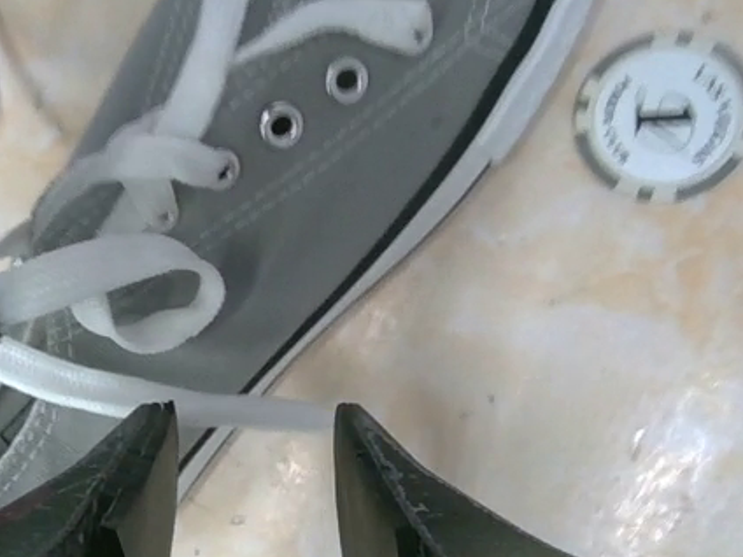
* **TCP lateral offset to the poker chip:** Right: 10.0 centimeters.
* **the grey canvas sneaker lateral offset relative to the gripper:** Right: 1.9 centimeters.
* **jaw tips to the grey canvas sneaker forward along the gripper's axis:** 6.1 centimeters.
